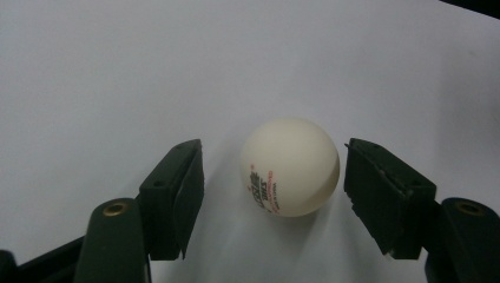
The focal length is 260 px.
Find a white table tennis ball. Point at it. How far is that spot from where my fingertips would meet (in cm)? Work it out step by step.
Where the fingertips would meet: at (271, 158), depth: about 11.4 cm
White table tennis ball: at (289, 159), depth: about 8.8 cm
Forward = object depth - fingertip depth = 8.8 - 11.4 = -2.6 cm
Right of the fingertips: about 0.4 cm
Down from the fingertips: about -0.1 cm
Straight-line distance = sqrt(forward^2 + right^2 + down^2) = sqrt((-2.6)^2 + 0.4^2 + (-0.1)^2) = 2.6 cm
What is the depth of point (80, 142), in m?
0.125
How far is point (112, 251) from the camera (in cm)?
5.0
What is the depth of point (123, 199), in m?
0.066
